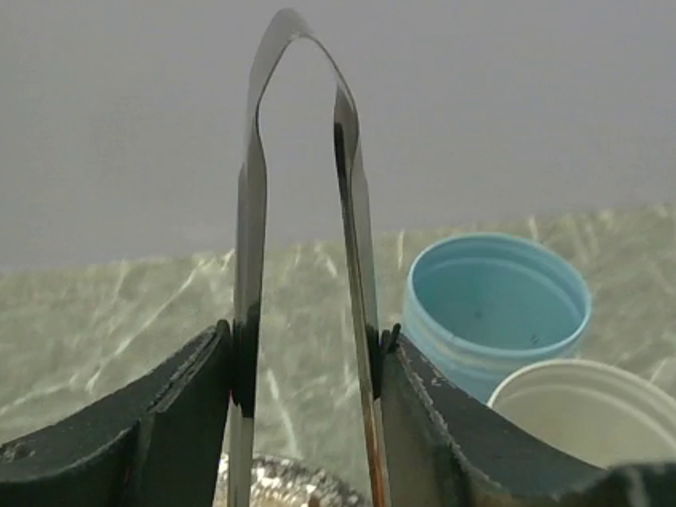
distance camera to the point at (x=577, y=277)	371 millimetres
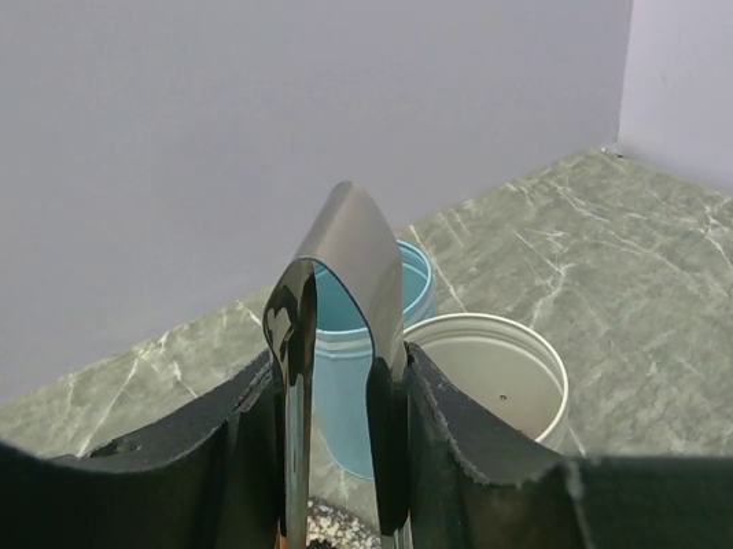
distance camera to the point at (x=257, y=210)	603 millimetres
